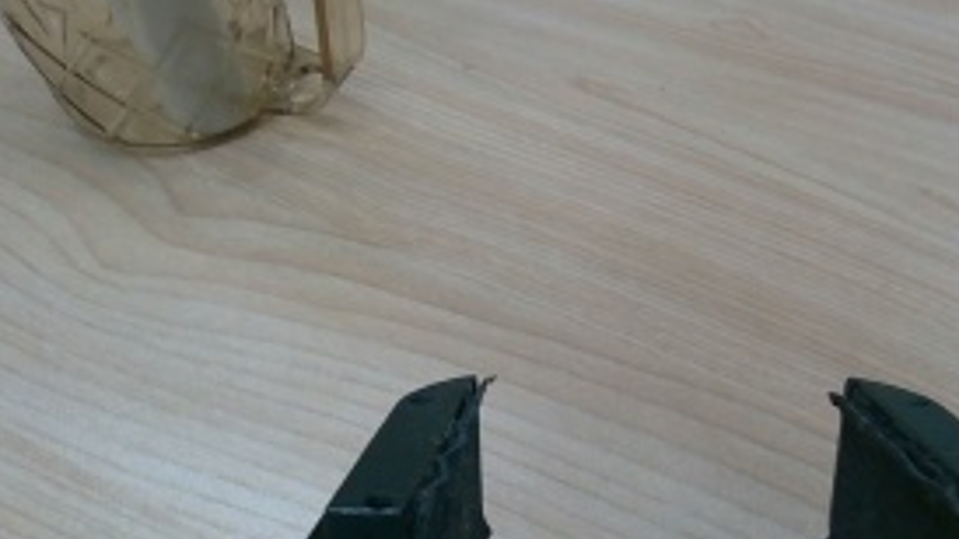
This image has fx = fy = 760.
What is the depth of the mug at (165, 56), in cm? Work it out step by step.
True size ≈ 8.7 cm
Edges: (29, 56), (358, 56)
Apparent size = 358 - 29 = 329 px
Distance = focal length * true size / apparent size = 760 * 8.7 / 329 = 20.1 cm
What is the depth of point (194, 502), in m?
0.163
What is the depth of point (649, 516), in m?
0.166
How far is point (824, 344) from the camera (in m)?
0.195
